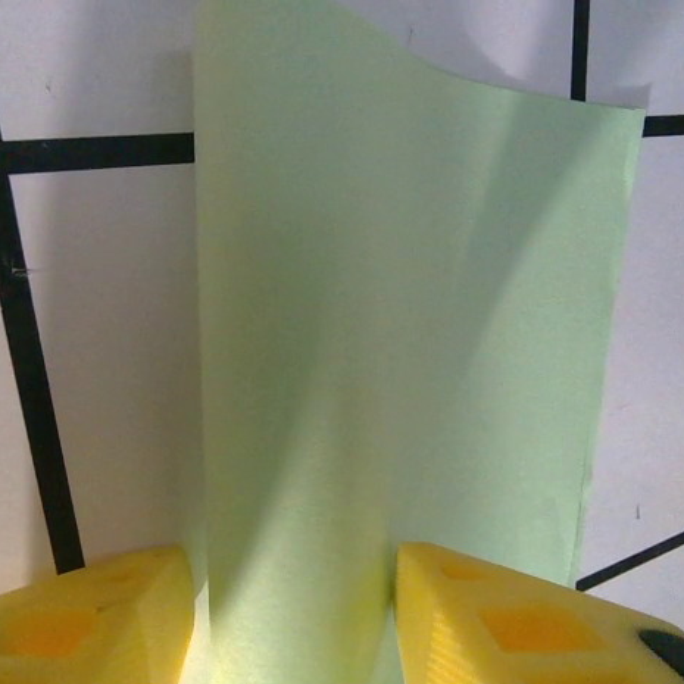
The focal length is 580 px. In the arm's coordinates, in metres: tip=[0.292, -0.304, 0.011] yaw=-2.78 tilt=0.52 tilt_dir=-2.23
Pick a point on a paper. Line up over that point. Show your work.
Paper: pixel (412, 227)
Going straight down, the gripper lands at: (285, 568)
Error right in the picture ≈ 0.023 m
Error up in the picture ≈ 0.054 m
Picture right, in the arm's axes = (cos(yaw), sin(yaw)) = (cos(-2.78), sin(-2.78)) = (-0.935, -0.354)
Picture up, in the arm's axes = (-sin(yaw), cos(yaw)) = (0.354, -0.935)
Move = error right × picture right + error up × picture up = 0.023 × (-0.935, -0.354) + 0.054 × (0.354, -0.935) = (-0.002, -0.059) m
Target = tip + move = (0.292, -0.304) + (-0.002, -0.059) = (0.290, -0.363) m
Distance to move = √((-0.002)² + (-0.059)²) = 0.059 m
Lined up before the move (within 0.02 m)? 0.059 ≥ 0.02, so no
